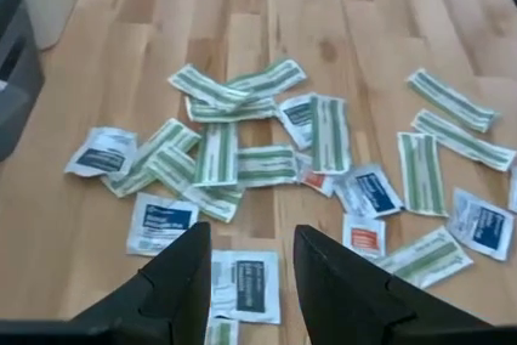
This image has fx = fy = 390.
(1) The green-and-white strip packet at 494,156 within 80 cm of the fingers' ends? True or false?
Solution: true
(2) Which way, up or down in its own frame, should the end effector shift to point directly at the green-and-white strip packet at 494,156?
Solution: down
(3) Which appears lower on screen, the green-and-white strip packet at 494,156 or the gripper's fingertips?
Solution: the gripper's fingertips
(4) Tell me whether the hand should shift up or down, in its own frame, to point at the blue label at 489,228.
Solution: down
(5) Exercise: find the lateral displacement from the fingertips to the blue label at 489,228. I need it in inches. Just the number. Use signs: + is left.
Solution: -8.1
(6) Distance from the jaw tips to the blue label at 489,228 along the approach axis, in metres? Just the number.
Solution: 0.189
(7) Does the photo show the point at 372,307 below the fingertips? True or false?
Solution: true
